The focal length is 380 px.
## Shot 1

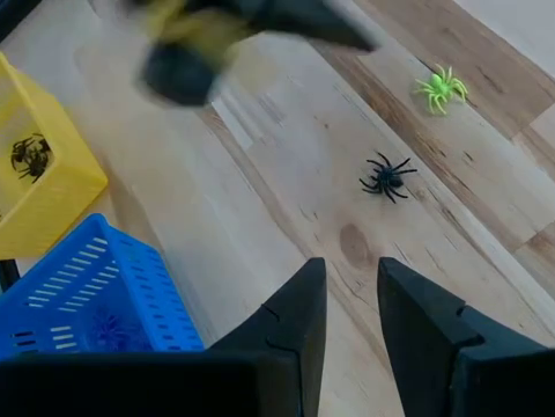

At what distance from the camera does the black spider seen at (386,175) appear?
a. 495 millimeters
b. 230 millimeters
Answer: b
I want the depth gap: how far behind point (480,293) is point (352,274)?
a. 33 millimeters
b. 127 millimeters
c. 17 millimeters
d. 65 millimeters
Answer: a
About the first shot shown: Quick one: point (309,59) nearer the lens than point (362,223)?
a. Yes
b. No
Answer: b
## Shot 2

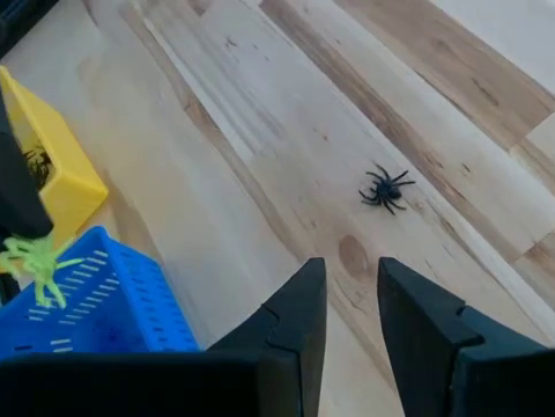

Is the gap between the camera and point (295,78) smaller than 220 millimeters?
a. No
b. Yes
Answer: a
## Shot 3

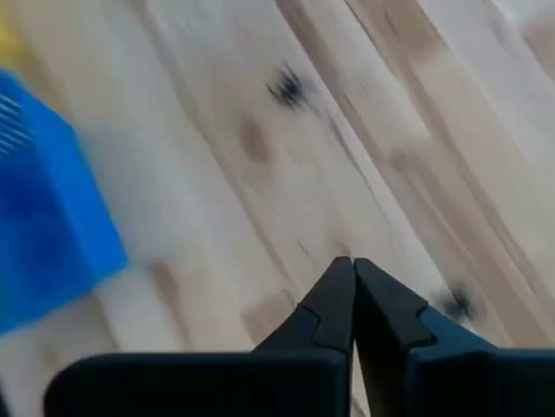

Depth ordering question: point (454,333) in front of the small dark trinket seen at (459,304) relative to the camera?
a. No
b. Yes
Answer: b
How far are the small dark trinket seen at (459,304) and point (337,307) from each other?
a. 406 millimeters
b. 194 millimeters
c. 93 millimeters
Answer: b
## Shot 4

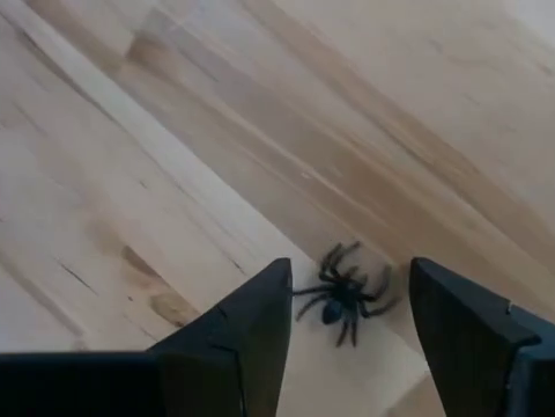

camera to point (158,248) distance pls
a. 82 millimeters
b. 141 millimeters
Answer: b
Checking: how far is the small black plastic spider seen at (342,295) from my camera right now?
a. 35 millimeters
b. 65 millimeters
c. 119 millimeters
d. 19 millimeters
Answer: c
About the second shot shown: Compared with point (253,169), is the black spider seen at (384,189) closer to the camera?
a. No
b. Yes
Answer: b
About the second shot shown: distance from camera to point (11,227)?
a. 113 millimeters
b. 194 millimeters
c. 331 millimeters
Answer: a
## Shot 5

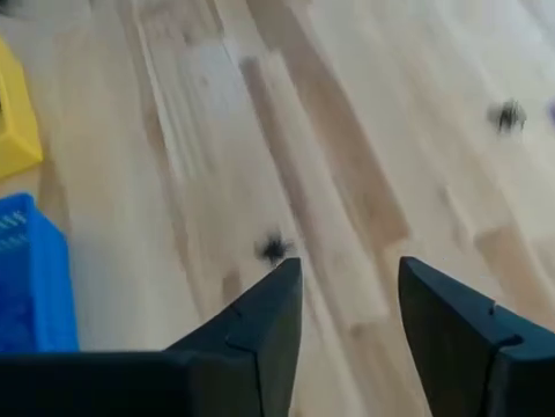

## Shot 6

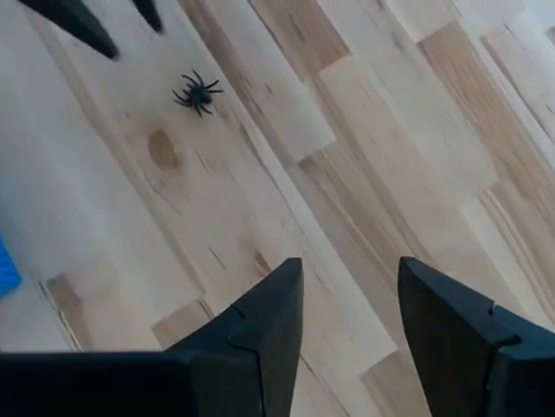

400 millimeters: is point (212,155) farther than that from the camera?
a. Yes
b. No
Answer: b
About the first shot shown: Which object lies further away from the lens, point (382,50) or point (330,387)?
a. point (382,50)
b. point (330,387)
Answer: a
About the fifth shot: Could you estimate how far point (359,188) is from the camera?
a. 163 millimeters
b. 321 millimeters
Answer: b
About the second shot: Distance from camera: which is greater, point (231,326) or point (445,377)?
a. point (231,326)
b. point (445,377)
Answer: a
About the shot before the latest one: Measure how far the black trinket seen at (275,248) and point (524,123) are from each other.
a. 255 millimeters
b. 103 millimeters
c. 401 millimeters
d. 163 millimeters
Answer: a
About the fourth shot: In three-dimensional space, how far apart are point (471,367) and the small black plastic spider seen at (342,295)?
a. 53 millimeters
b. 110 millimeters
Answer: a
